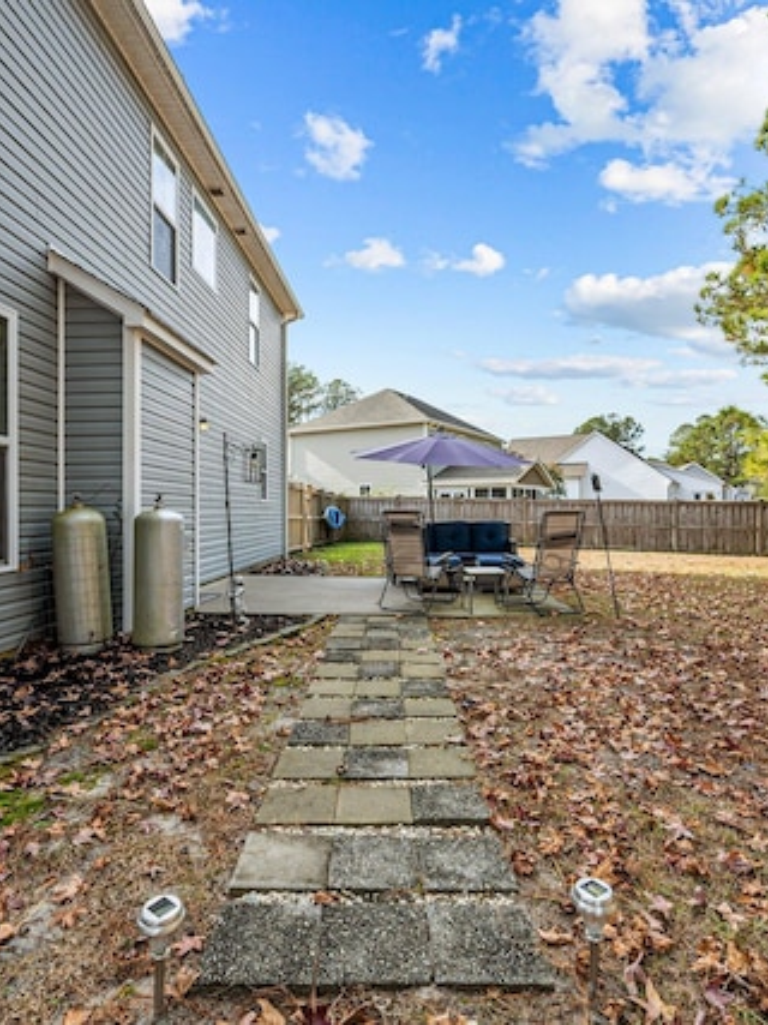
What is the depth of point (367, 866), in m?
2.312
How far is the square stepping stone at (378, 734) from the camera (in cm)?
364.3
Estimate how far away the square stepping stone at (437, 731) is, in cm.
369.3
